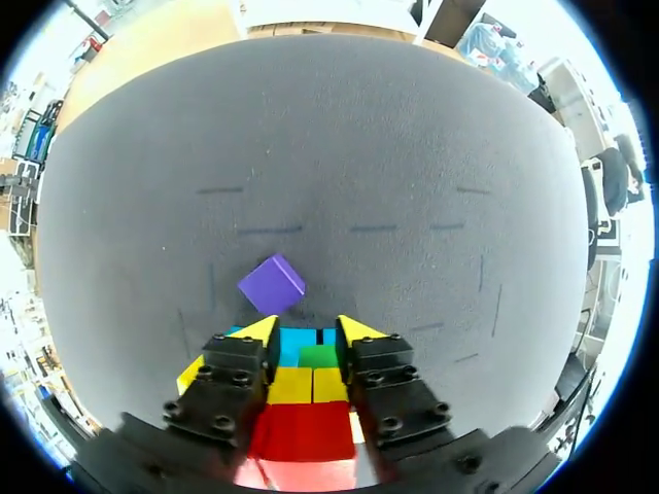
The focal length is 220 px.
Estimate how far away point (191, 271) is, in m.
0.155
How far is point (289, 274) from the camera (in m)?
0.130
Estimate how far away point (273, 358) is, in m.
0.089
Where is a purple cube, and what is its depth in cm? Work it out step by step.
Pixel: (271, 285)
Endpoints: (256, 266), (289, 307)
Size in the image = sqrt((289 - 256)^2 + (307 - 266)^2) = 53 px
Real size: about 3.1 cm
Depth = focal length * real size / size in the image = 220 * 3.1 / 53 = 12.9 cm
